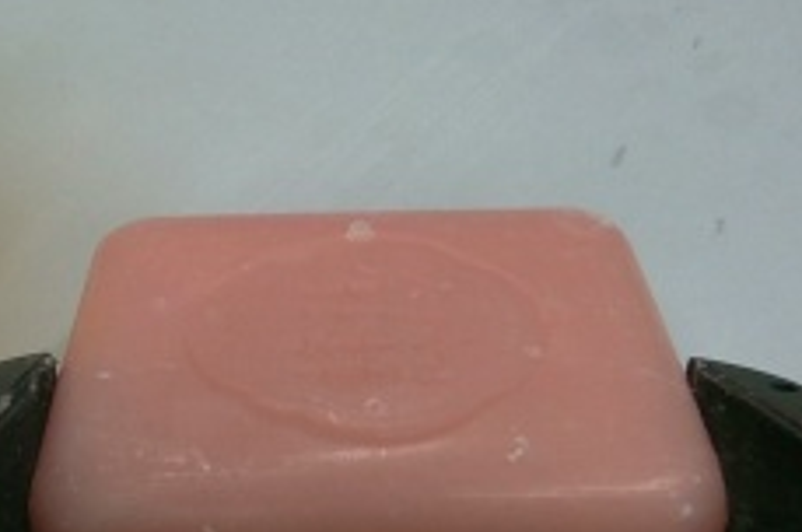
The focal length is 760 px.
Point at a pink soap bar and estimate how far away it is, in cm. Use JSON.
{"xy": [376, 428], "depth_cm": 7.9}
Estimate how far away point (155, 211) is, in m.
0.146
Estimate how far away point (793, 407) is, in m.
0.075
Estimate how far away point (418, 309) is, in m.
0.088
